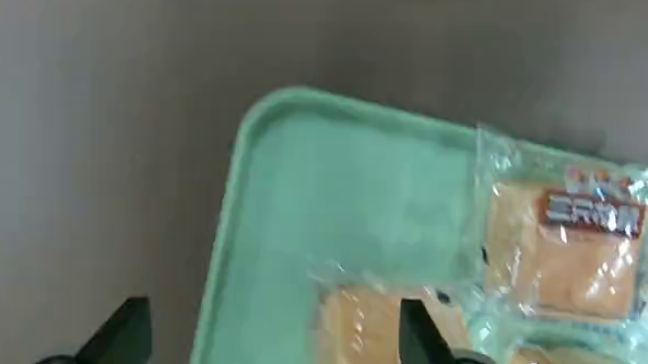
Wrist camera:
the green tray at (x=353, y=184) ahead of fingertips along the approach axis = 0.100 m
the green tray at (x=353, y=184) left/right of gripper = Right
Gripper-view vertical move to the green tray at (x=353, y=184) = Up
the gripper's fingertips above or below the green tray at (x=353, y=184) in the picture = Below
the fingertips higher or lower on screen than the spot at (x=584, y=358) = Higher
